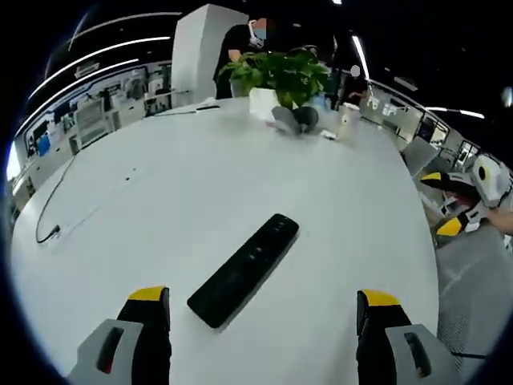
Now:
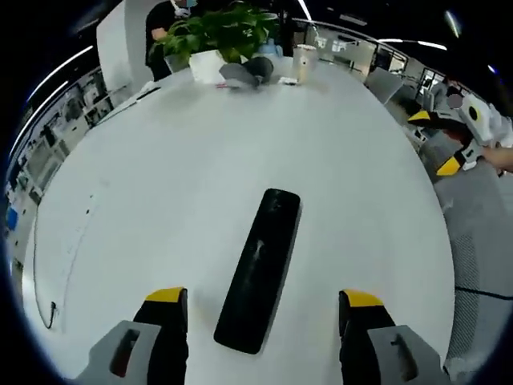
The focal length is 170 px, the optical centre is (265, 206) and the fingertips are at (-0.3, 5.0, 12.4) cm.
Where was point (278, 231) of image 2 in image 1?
[272, 244]
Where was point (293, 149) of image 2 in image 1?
[311, 191]
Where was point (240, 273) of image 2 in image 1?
[228, 267]
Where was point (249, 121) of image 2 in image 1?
[283, 160]
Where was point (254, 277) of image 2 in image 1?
[243, 270]
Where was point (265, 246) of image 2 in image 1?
[261, 252]
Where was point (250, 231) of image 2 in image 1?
[250, 238]
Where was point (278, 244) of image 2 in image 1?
[269, 253]
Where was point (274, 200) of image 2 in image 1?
[278, 223]
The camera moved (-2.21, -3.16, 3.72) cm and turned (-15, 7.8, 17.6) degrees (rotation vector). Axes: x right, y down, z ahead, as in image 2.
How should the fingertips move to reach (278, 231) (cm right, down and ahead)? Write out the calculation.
Same point in image 1: (272, 244)
Lens distortion: small
Corrected for the turn = (272, 244) rotated by (15, -7.8, -17.6) degrees = (253, 199)
Shift in y = 199 - 231 = -32 px
Pixels from centre = 199 - 206 = -7 px
Depth = (focal length · move down - pixels from centre · move ahead) / shift = (170 · (-3.16) - (-7) · 3.72) / (-32) = (-537.2 - (-26.04)) / (-32) = -511.16 / (-32) = 16.0 cm
Right of the camera = (x - centre x) · depth / focal length = (278 - 265) · 16.0 / 170 = 1.2 cm
Down from the camera = (y - centre y) · depth / focal length = (231 - 206) · 16.0 / 170 = 2.4 cm
Offset = (right, down, depth) - fingertips = (1.2, 2.4, 16.0) - (-0.3, 5.0, 12.4) = (1.5, -2.6, 3.6) cm
Between the fingers? no
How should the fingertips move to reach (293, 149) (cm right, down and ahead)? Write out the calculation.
Same point in image 1: (311, 191)
Lens distortion: small
Corrected for the turn = (311, 191) rotated by (15, -7.8, -17.6) degrees = (275, 135)
Shift in x = 275 - 293 = -18 px
Pixels from centre = 275 - 265 = 10 px
Depth = (focal length · move right - pixels from centre · move ahead) / shift = (170 · (-2.21) - 10 · 3.72) / (-18) = (-375.7 - 37.2) / (-18) = -412.9 / (-18) = 22.9 cm
Right of the camera ≈ 4.0 cm
Down from the camera ≈ -8.0 cm
Offset = (right, down, depth) - fingertips = (4.0, -8.0, 22.9) - (-0.3, 5.0, 12.4) = (4.3, -13.0, 10.5) cm
Between the fingers? no
